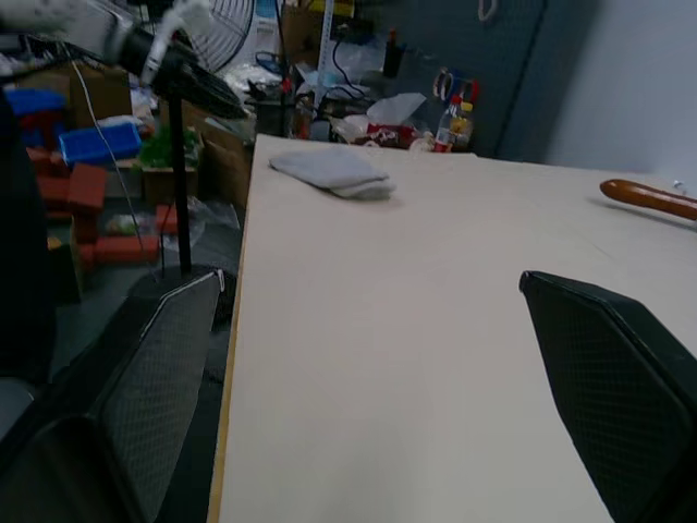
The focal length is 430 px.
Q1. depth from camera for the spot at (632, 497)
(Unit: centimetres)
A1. 6.5cm.

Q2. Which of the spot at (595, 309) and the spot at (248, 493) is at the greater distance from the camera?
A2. The spot at (248, 493).

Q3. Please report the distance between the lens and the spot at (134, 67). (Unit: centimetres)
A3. 42.8cm.

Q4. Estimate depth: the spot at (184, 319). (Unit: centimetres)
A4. 7.9cm.

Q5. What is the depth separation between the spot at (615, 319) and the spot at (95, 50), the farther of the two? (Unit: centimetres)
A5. 34.1cm.

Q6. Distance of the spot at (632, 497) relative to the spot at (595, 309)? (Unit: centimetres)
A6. 2.9cm.

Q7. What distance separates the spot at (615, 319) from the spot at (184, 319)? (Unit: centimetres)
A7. 7.5cm.

